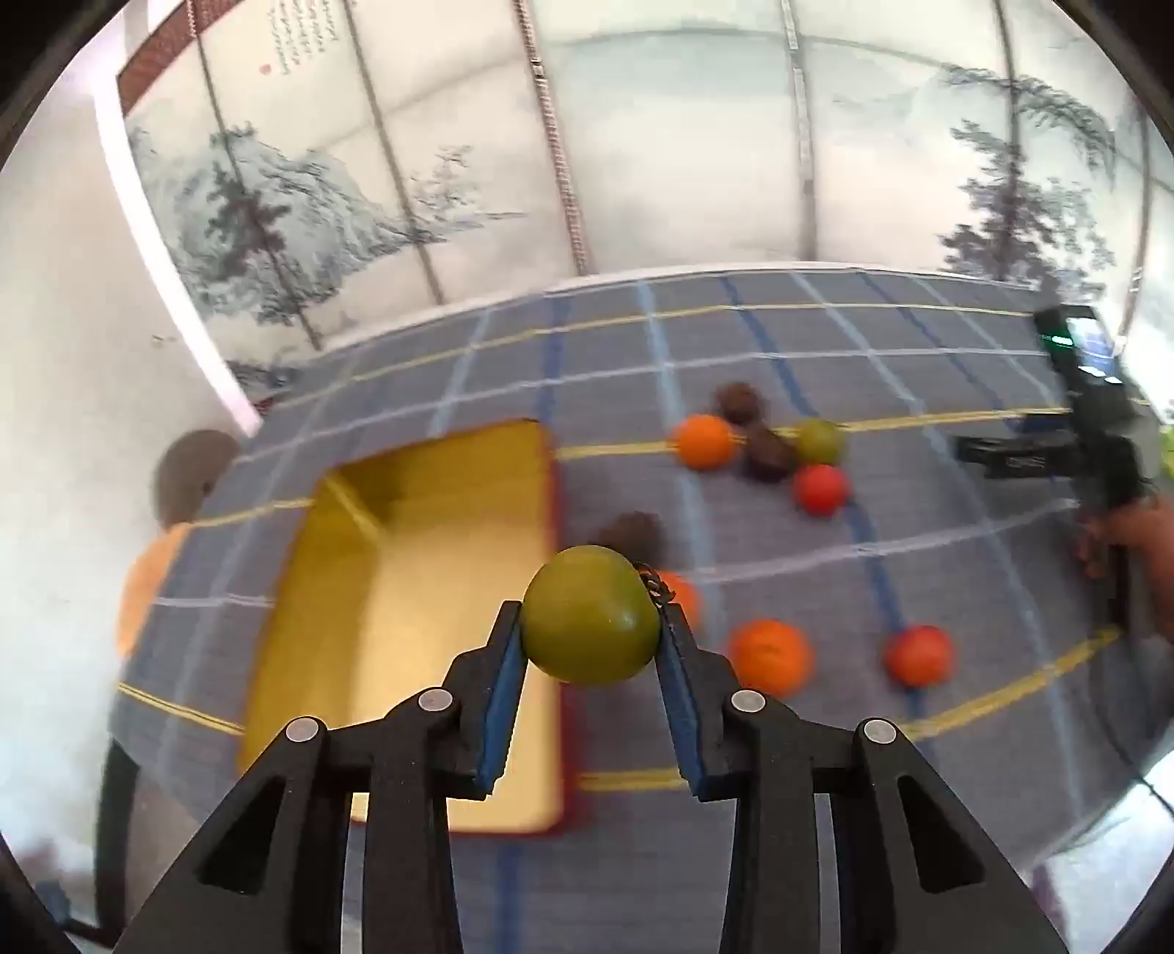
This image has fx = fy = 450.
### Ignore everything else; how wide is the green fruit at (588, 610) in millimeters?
34 mm

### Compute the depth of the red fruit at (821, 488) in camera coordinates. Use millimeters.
Estimated at 235 mm.

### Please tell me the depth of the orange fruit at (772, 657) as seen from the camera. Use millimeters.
That's 175 mm.

